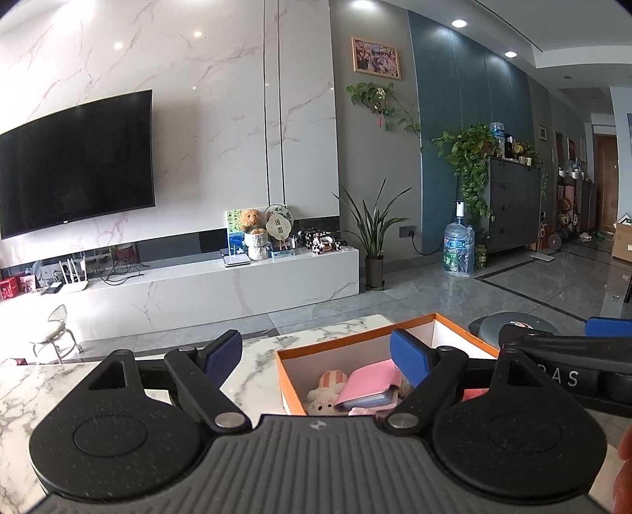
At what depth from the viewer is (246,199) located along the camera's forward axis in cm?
175.2

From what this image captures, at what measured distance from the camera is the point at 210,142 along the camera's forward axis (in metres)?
1.579

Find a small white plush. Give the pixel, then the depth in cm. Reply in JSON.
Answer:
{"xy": [330, 389], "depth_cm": 38.0}

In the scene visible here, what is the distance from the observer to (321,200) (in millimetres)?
1939

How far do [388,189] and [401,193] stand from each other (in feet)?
0.383

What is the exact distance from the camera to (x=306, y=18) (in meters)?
1.538

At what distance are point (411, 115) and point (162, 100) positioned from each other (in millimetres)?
1812

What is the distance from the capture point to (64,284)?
4.283 feet

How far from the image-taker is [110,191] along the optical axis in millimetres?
1309

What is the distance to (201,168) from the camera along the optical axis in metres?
1.599

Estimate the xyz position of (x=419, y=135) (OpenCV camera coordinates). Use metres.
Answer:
(0.817, -1.033, 2.118)

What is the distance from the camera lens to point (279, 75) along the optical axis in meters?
1.614

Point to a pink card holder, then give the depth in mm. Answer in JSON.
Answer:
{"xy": [369, 385], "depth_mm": 331}

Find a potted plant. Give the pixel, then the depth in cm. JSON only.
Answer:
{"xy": [373, 253], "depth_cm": 195.5}

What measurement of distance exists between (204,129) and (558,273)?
120.20 inches

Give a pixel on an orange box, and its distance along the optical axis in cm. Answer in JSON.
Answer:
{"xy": [355, 343], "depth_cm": 44.5}

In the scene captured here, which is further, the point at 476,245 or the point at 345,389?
the point at 476,245

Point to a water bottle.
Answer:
(458, 249)

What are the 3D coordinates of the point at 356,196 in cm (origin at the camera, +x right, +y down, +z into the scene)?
(27.9, -48.2, 206.1)

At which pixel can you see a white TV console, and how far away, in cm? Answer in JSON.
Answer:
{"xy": [237, 284], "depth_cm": 159.3}

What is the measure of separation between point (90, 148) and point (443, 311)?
2250 mm

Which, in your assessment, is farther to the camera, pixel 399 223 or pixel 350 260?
pixel 399 223

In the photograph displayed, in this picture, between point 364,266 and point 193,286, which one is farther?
point 364,266
